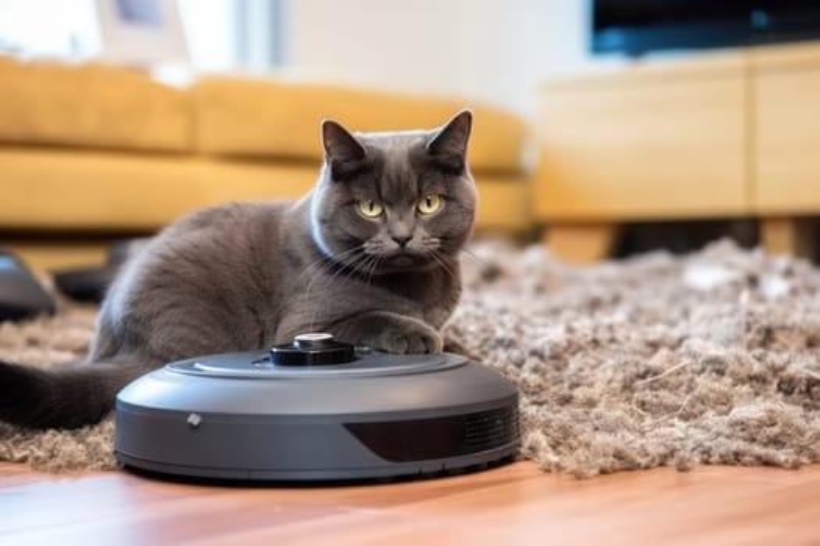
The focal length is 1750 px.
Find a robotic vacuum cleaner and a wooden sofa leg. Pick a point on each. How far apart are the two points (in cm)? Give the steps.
Robotic vacuum cleaner: at (316, 415), depth ≈ 138.8 cm
Wooden sofa leg: at (581, 241), depth ≈ 353.4 cm
Gap in the image plane ≈ 45.9 cm
Depth gap = 353.4 - 138.8 = 214.6 cm
Total distance = sqrt(gap in the image plane^2 + depth gap^2) = sqrt(45.9^2 + 214.6^2) = 219.5 cm
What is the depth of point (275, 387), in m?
1.41
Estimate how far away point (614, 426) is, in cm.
152.9
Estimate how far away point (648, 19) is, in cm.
342.0
